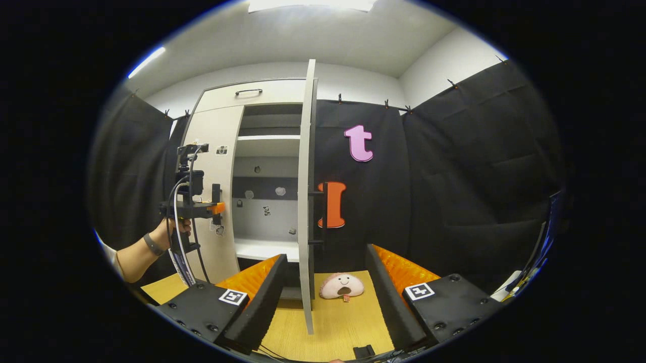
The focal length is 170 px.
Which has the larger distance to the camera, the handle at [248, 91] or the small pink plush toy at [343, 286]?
The small pink plush toy
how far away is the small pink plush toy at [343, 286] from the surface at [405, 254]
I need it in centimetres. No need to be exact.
About 40 cm
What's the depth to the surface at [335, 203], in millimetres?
About 677 mm
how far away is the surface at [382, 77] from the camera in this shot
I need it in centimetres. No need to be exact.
About 102 cm
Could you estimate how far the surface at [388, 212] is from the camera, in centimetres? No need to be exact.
About 67 cm
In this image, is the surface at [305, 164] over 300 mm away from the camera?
No
